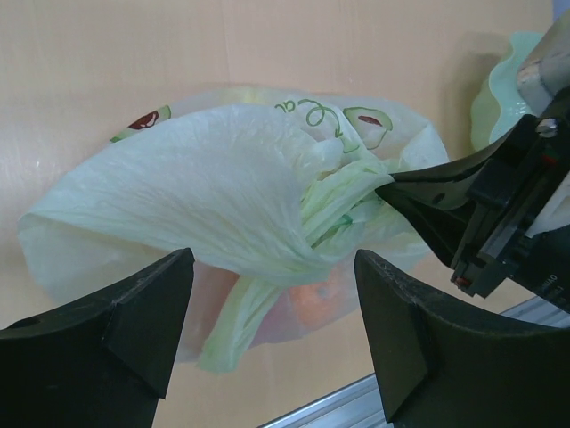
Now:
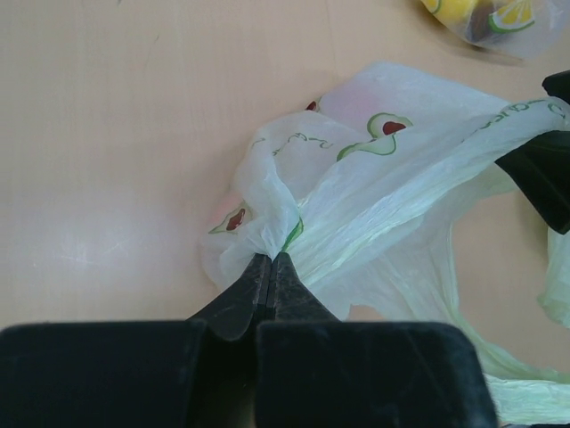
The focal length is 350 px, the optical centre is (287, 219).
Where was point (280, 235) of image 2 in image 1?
moved
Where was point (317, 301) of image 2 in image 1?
on the gripper
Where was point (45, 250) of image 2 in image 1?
out of view
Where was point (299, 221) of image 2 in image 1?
moved
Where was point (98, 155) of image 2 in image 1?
out of view
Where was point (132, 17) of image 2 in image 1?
out of view
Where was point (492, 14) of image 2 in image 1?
out of view
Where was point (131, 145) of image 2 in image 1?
out of view
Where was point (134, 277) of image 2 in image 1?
out of view
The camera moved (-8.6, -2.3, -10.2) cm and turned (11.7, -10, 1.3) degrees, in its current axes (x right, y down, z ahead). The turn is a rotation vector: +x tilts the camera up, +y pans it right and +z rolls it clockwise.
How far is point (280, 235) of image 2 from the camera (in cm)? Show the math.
Same point in image 1: it moved, so can't triangulate
Estimated depth ≈ 15.1 cm
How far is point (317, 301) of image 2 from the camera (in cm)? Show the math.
Same point in image 1: it moves with the camera, so can't triangulate
Estimated depth ≈ 9.1 cm
